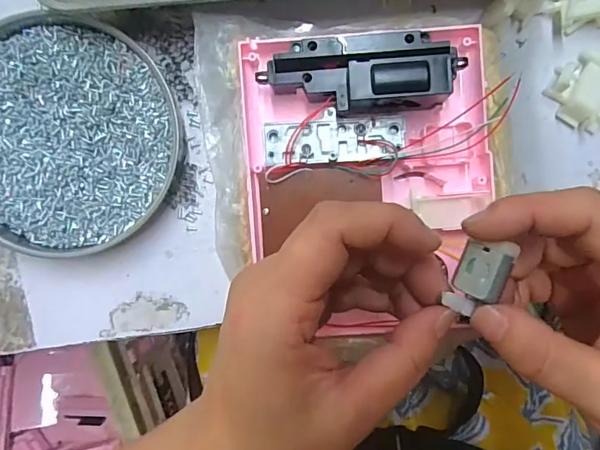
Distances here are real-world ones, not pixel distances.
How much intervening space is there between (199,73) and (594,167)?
246 millimetres

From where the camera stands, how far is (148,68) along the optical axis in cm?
26.5

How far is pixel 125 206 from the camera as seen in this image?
278 mm

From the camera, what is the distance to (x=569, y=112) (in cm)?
26.3

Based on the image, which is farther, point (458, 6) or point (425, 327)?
point (458, 6)

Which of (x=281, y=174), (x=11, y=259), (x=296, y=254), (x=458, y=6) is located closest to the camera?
(x=296, y=254)

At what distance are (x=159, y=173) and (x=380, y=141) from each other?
5.22 inches

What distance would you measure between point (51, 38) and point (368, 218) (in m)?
0.229

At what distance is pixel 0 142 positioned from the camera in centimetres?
27.6

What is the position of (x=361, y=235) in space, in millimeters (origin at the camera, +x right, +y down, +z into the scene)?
(21, 4, 150)

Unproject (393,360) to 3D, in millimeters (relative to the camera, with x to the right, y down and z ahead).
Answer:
(35, 50, 166)

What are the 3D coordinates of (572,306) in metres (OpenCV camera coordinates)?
(0.129, 0.039, 0.202)

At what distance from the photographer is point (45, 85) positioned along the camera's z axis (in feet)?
0.907

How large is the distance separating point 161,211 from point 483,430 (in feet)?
0.913

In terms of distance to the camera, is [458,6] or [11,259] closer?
[458,6]

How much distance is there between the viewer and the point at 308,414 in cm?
15.6

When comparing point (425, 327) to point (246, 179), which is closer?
point (425, 327)

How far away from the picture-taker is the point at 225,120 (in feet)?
0.817

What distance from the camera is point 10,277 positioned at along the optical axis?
0.298 m

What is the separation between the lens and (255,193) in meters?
0.247

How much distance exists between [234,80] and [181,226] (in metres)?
0.099

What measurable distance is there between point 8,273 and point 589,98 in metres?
0.377

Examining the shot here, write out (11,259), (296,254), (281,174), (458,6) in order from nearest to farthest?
(296,254) → (281,174) → (458,6) → (11,259)
